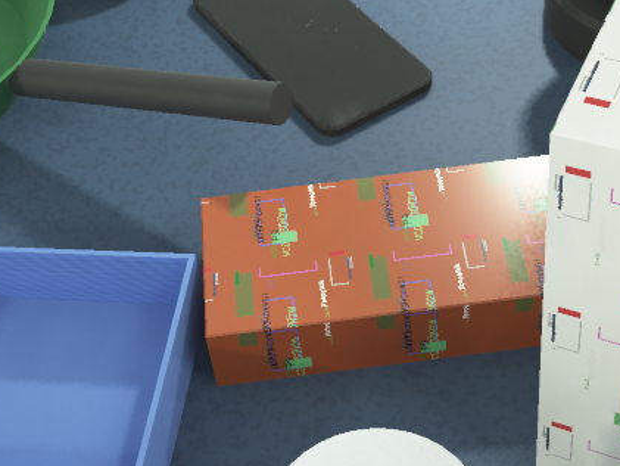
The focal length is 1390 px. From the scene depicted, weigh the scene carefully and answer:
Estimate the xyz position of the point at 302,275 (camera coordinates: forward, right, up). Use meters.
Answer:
(0.658, -0.003, -0.020)

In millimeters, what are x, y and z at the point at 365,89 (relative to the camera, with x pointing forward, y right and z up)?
(788, 32, 82)

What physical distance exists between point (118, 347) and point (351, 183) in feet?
0.46

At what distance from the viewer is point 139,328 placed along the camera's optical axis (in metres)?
0.69

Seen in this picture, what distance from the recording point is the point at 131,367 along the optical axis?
676mm

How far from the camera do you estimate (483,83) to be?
795 mm

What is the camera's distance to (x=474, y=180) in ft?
2.26

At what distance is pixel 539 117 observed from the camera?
0.77 meters

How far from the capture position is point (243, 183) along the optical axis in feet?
2.49

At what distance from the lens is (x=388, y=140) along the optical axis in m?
0.77

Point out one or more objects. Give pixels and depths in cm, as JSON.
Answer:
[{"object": "phone", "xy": [312, 43], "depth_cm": 82.0}]

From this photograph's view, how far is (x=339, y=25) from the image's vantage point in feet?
2.72
